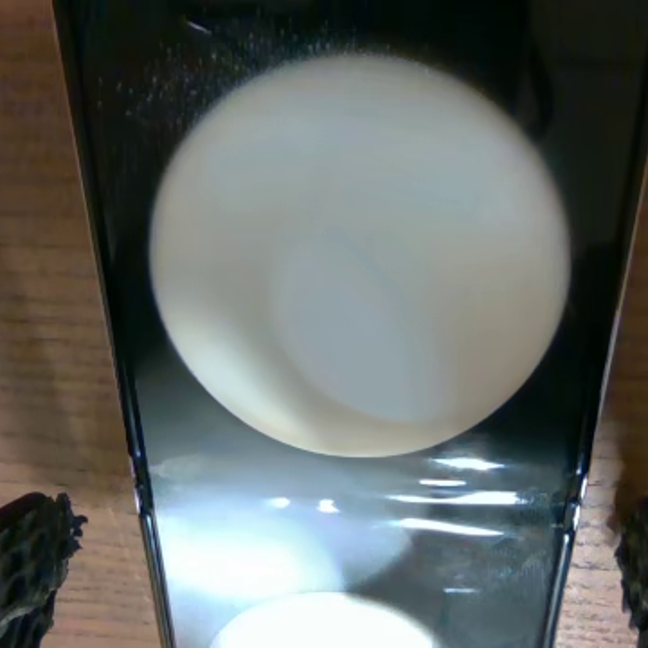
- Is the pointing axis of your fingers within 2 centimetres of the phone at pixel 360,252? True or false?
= False.
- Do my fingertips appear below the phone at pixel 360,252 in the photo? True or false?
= True.
